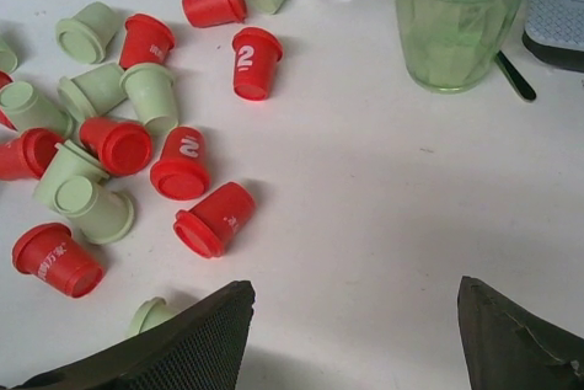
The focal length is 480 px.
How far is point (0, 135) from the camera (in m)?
0.355
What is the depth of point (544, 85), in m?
0.342
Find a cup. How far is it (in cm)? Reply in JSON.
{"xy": [47, 254], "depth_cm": 27.9}
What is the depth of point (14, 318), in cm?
29.4
